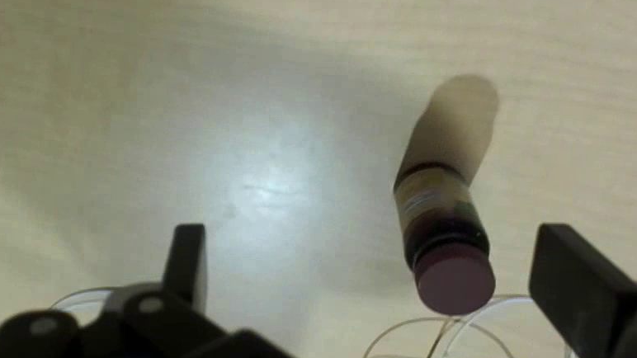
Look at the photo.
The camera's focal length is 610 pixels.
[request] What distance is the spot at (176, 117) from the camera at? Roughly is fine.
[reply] 38 cm
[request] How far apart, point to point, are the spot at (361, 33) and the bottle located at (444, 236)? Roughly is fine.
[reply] 13 cm
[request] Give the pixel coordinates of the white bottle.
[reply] I don't see the white bottle anywhere in the frame.
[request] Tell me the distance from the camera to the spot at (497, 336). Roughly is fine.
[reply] 47 cm
